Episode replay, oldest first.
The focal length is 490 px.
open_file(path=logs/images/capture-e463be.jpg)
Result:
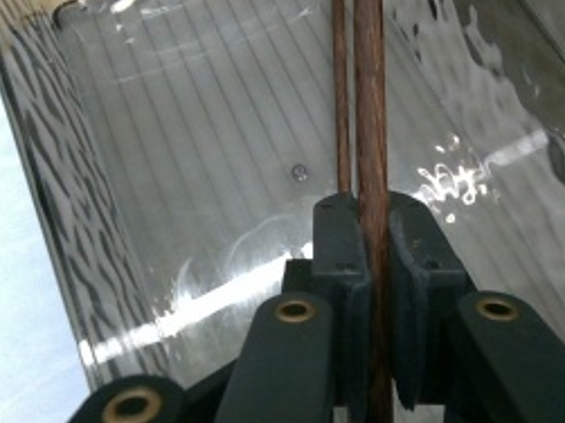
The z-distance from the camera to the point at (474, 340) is 0.063 metres.
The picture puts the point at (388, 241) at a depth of 0.092 metres.
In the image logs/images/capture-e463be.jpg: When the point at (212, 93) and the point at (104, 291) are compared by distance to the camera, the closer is the point at (104, 291).
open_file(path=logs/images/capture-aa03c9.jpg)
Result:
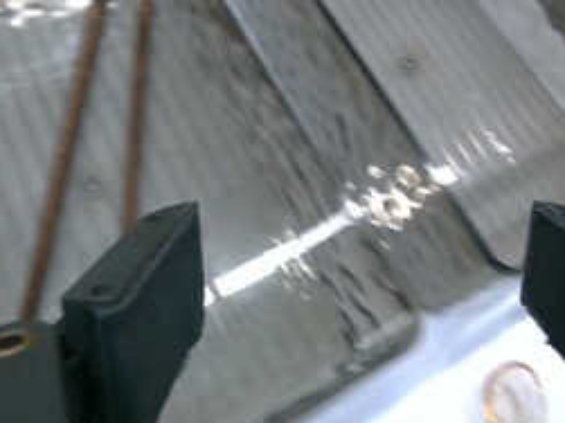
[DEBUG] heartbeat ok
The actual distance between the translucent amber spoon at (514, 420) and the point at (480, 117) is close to 0.160 metres.
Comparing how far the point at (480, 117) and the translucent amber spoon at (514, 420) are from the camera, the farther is the point at (480, 117).
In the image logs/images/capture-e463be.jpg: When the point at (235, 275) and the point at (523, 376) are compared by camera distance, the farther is the point at (235, 275).
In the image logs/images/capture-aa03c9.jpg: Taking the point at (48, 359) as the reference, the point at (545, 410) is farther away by 0.148 metres.
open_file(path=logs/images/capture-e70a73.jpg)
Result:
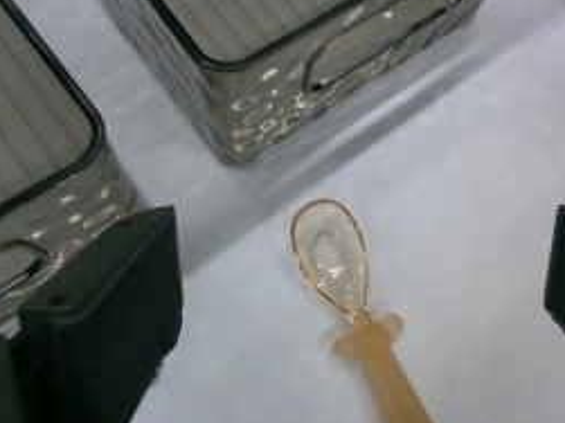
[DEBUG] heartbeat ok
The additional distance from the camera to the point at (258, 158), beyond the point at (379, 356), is 0.030 metres.
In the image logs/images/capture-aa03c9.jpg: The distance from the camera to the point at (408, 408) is 0.210 metres.
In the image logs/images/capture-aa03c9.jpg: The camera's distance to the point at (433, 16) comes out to 0.299 metres.
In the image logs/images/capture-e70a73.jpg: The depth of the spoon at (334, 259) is 0.197 metres.
